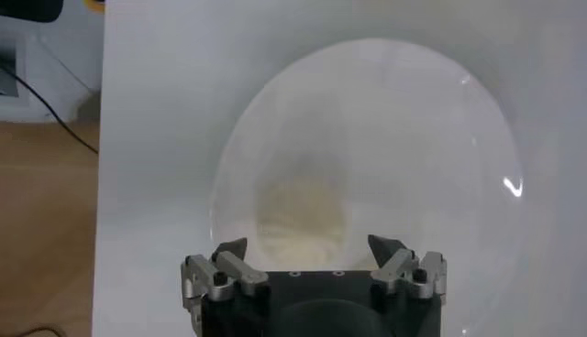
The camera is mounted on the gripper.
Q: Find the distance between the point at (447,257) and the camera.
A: Close to 31.5 centimeters.
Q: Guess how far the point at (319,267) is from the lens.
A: The camera is 28.2 centimeters from the point at (319,267).
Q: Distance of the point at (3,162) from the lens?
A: It's roughly 77.2 centimeters from the lens.
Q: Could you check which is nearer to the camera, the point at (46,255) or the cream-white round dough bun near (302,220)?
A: It's the cream-white round dough bun near (302,220).
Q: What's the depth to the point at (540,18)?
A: Around 32.6 centimeters.
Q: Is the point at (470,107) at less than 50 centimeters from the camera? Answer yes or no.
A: yes
